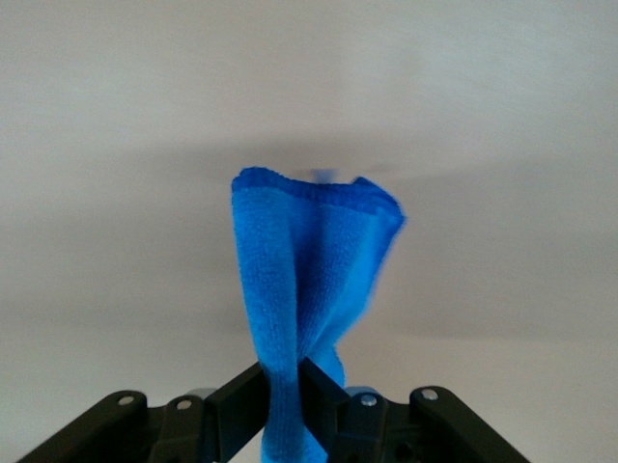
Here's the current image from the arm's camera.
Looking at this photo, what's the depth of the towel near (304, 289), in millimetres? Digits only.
170
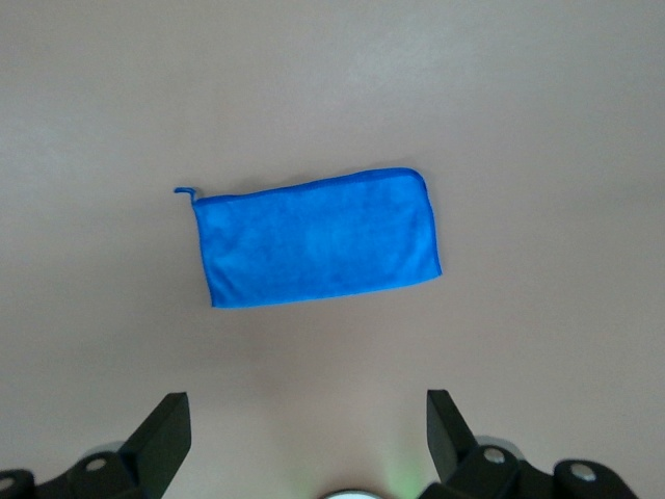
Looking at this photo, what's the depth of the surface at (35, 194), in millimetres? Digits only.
488
